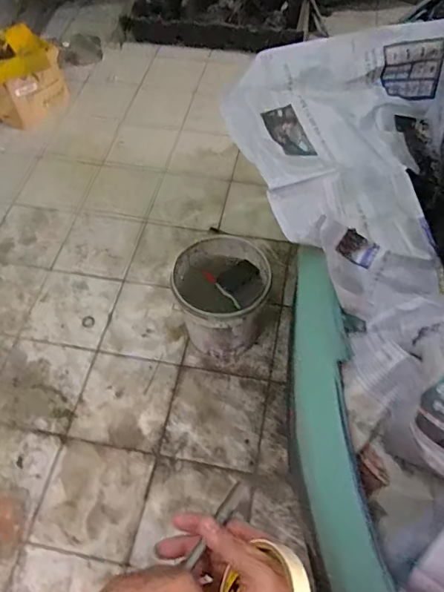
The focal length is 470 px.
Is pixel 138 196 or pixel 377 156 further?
pixel 138 196

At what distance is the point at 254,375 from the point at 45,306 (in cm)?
84.3

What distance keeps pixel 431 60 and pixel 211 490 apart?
4.171 ft

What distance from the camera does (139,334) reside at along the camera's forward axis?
5.734 ft

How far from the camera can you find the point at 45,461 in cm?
147.9

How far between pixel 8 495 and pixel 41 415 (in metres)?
0.262

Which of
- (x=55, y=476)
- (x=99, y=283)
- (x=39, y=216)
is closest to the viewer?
(x=55, y=476)

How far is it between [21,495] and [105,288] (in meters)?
0.791

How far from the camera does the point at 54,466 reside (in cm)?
147.2

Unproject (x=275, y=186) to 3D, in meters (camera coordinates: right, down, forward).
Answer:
(0.093, -0.190, 0.823)

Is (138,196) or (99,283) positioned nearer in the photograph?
(99,283)

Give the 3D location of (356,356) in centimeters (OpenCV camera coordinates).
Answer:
(20.5, 9.3, 72.7)

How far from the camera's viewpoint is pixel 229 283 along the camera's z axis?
159.0cm

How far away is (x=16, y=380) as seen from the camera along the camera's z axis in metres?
1.666

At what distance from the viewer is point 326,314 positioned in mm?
742

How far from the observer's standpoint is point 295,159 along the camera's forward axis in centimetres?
90.4

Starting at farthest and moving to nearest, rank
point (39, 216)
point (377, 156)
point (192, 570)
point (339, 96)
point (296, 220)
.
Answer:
point (39, 216), point (339, 96), point (377, 156), point (296, 220), point (192, 570)

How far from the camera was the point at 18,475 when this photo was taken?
147.8 cm

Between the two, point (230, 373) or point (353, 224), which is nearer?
point (353, 224)

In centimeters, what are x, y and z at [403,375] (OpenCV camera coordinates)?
(26.1, 11.5, 68.3)

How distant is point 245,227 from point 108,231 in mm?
658

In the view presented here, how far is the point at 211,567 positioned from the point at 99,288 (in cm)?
153.1

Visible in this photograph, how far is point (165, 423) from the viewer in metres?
1.534
